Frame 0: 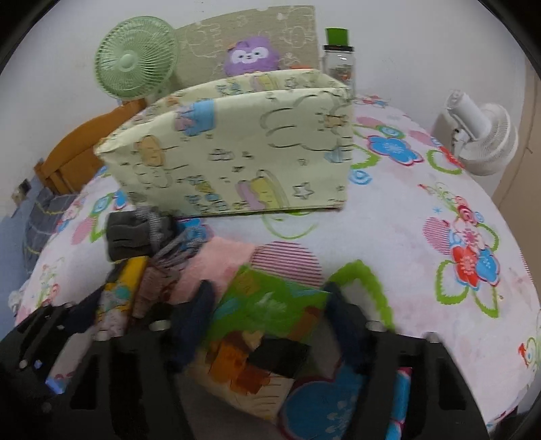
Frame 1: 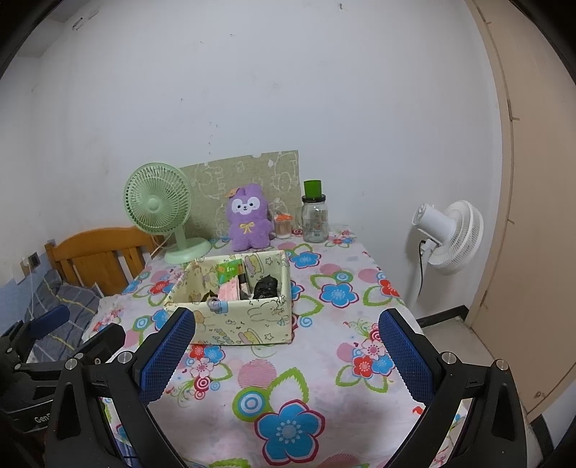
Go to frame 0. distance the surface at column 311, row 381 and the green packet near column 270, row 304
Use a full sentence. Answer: The distance of the surface at column 311, row 381 from the green packet near column 270, row 304 is about 51 millimeters.
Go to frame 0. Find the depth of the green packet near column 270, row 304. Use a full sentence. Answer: The distance from the camera to the green packet near column 270, row 304 comes out to 102 millimeters.
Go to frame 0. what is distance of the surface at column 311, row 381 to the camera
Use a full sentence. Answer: The surface at column 311, row 381 is at a depth of 89 millimeters.
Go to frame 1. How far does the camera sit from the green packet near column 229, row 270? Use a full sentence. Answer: The estimated depth of the green packet near column 229, row 270 from the camera is 409 millimeters.
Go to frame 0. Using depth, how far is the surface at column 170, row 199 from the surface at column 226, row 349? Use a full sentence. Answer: The 3D distance between the surface at column 170, row 199 and the surface at column 226, row 349 comes to 124 millimeters.
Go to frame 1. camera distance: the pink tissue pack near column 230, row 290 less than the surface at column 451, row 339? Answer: yep
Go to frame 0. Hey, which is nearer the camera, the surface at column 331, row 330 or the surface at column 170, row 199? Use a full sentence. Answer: For the surface at column 331, row 330 versus the surface at column 170, row 199, closer to the camera is the surface at column 331, row 330.
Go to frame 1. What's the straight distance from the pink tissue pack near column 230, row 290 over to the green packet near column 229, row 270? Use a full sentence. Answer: A string stretched from the pink tissue pack near column 230, row 290 to the green packet near column 229, row 270 would measure 57 millimeters.
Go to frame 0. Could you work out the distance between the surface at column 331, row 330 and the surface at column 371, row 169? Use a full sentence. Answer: The distance separating the surface at column 331, row 330 and the surface at column 371, row 169 is roughly 174 millimeters.
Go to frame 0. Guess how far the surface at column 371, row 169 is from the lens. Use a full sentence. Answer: The distance between the lens and the surface at column 371, row 169 is 201 millimeters.
